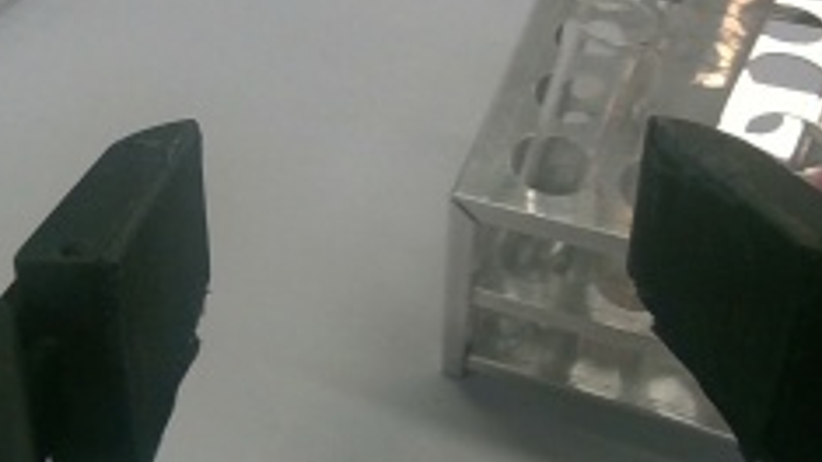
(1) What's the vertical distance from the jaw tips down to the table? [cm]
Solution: 10.3 cm
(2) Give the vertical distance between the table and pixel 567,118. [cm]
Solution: 7.4 cm
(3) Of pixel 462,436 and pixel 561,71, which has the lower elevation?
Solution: Pixel 462,436
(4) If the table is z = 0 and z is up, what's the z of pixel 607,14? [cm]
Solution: 7.3 cm
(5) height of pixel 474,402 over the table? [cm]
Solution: 0.0 cm
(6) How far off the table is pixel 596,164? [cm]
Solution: 7.3 cm
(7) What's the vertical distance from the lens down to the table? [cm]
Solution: 19.0 cm
